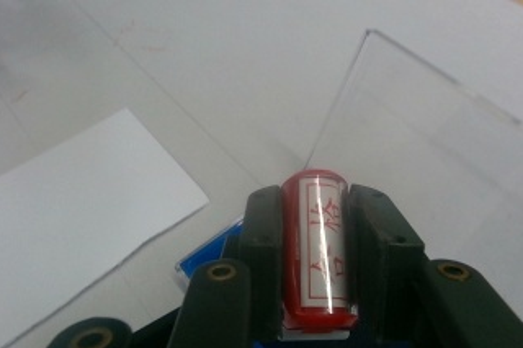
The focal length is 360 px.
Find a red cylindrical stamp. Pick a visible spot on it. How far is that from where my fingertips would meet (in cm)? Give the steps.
Where the fingertips would meet: pixel (311, 216), depth ≈ 11.2 cm
Red cylindrical stamp: pixel (319, 314), depth ≈ 7.9 cm
Ahead = object depth - fingertip depth = 7.9 - 11.2 = -3.3 cm
Right of the fingertips ≈ -0.1 cm
Down from the fingertips ≈ 2.0 cm
Distance = √(ahead² + right² + down²) = √((-3.3)² + (-0.1)² + 2.0²) = 3.9 cm
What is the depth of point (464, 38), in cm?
29.4
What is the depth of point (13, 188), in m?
0.214
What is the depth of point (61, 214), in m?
0.205
